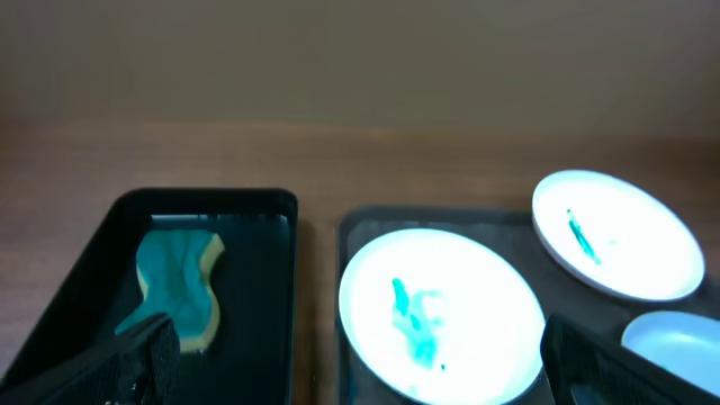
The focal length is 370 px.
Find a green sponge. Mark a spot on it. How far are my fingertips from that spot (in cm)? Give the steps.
Where the fingertips would meet: at (357, 332), depth ~ 9.5 cm
Green sponge: at (178, 253), depth ~ 32.9 cm
Ahead = object depth - fingertip depth = 32.9 - 9.5 = 23.4 cm
Right of the fingertips ~ -16.4 cm
Down from the fingertips ~ 1.2 cm
Total distance = sqrt(ahead**2 + right**2 + down**2) = sqrt(23.4**2 + (-16.4)**2 + 1.2**2) = 28.6 cm
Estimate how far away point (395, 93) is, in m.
0.581
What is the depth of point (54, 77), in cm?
51.4
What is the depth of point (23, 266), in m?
0.345
